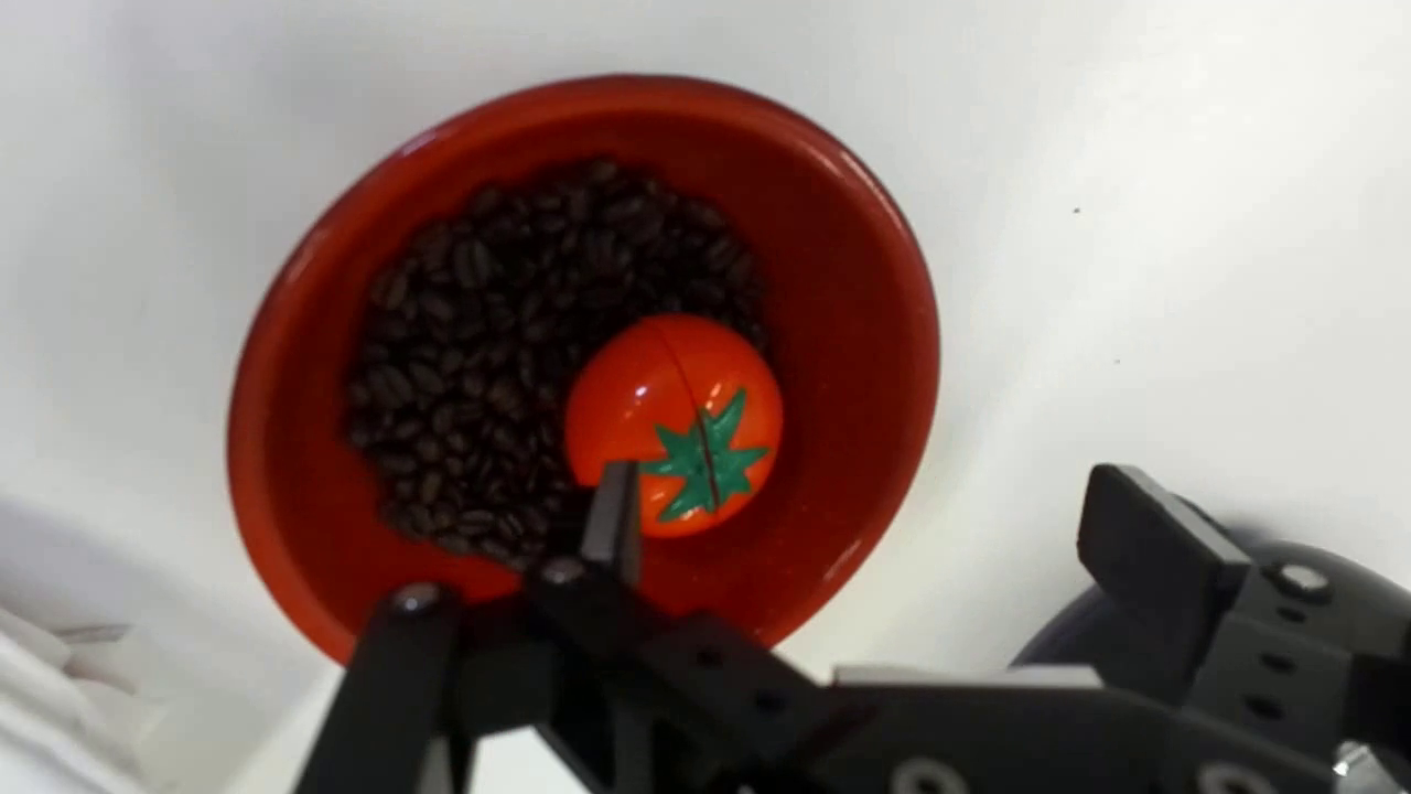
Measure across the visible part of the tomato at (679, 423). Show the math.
True size ≈ 5.9 cm
Opposite edges: (593, 357), (762, 488)
Apparent size = √((762 − 593)² + (488 − 357)²) = 214 px
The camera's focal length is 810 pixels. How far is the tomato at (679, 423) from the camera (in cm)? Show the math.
Depth = focal length × true size ÷ apparent size = 810 × 5.9 ÷ 214 = 22.3 cm
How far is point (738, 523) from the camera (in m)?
0.244
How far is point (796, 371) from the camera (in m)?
0.231
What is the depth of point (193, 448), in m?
0.206
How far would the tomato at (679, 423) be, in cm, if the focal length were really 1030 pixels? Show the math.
Depth = focal length × true size ÷ apparent size = 1030 × 5.9 ÷ 214 = 28.4 cm
